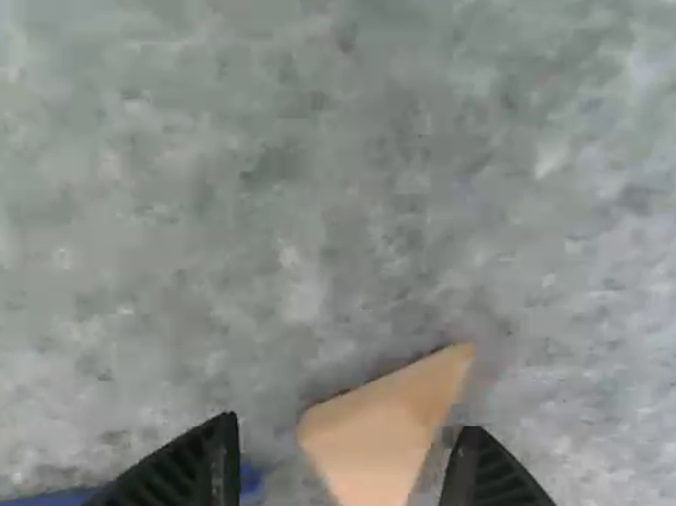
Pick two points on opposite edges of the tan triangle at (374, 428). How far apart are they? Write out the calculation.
Real size ≈ 2.2 cm
Endpoints: (321, 403), (426, 452)
Size in the image = √((426 - 321)² + (452 - 403)²) = 116 px
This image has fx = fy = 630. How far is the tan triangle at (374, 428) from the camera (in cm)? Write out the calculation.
Distance from the camera = focal length × real size / size in the image = 630 × 2.2 / 116 = 11.9 cm
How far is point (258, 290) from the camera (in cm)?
11.6
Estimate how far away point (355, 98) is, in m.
0.104
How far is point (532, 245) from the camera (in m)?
0.112
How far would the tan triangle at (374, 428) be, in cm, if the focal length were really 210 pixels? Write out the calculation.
Distance from the camera = focal length × real size / size in the image = 210 × 2.2 / 116 = 4.0 cm
